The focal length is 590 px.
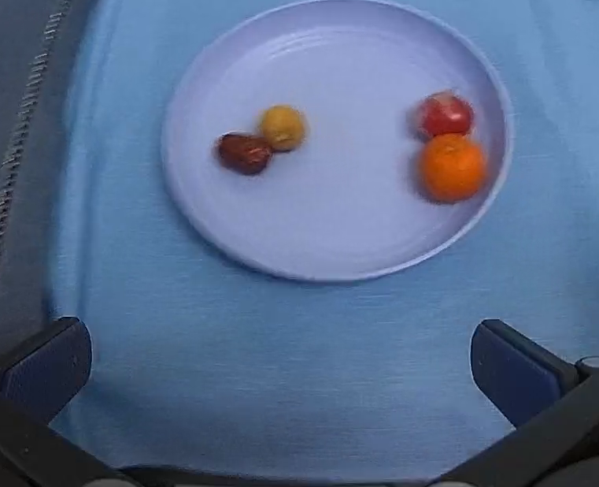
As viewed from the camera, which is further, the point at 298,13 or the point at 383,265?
the point at 298,13

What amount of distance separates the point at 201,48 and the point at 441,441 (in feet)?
0.984

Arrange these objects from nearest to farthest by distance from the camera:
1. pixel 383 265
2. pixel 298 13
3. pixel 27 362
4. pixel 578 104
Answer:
1. pixel 27 362
2. pixel 383 265
3. pixel 578 104
4. pixel 298 13

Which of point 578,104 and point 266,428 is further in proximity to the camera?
point 578,104

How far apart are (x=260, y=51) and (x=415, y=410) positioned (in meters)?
0.243

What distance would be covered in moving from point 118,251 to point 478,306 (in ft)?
0.662

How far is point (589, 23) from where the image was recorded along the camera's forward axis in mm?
369

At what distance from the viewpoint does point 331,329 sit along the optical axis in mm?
301

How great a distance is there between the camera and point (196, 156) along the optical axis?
0.342m

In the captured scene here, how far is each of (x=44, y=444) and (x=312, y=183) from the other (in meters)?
0.274

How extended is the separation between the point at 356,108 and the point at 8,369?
288 mm

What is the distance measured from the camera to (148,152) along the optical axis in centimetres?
35.5

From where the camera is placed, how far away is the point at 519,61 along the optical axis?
362 millimetres

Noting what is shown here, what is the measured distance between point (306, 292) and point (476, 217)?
97 millimetres

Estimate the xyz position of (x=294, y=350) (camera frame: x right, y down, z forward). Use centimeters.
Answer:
(-0.2, 5.5, 29.8)

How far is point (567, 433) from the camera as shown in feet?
0.246

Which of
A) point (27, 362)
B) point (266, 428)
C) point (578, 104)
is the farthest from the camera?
point (578, 104)

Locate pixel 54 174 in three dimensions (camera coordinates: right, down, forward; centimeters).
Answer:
(-15.3, -4.1, 34.1)

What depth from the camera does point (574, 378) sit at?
0.323 ft

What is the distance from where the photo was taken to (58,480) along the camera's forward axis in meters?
0.064

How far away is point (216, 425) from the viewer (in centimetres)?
28.8

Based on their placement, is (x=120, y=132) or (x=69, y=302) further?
(x=120, y=132)

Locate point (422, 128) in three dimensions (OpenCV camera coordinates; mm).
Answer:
(71, -66, 328)
